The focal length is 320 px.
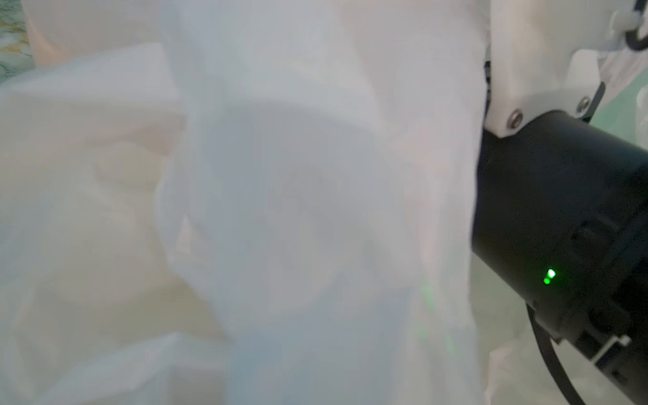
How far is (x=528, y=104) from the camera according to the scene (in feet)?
0.291

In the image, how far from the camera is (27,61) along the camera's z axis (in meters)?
0.206

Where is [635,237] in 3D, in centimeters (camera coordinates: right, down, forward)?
(7.4, 0.8, 6.9)

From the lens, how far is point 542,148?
8.8 centimetres

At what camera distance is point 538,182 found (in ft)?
0.278

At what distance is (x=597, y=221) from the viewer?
74 mm

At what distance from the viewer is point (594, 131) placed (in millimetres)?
89

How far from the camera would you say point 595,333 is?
2.93 inches

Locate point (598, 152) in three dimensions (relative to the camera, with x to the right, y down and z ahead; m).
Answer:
(0.079, -0.013, 0.083)

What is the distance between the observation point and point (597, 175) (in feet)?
0.258

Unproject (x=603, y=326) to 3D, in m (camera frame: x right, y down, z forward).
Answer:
(0.069, 0.029, 0.073)

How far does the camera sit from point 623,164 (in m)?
0.078
